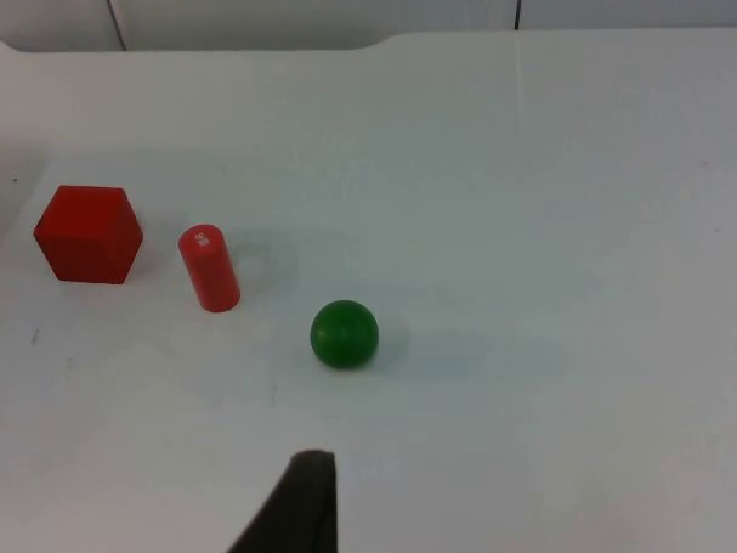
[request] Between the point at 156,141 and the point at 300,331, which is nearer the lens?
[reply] the point at 300,331
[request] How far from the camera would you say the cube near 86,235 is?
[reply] 50.0 cm
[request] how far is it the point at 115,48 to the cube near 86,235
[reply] 35.7 cm
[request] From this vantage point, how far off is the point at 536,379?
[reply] 46.3 cm
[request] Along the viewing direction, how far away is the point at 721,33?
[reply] 72.0 cm
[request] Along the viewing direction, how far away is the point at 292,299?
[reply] 51.8 cm
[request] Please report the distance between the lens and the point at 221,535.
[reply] 40.5 cm
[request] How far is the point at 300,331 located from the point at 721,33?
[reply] 51.7 cm
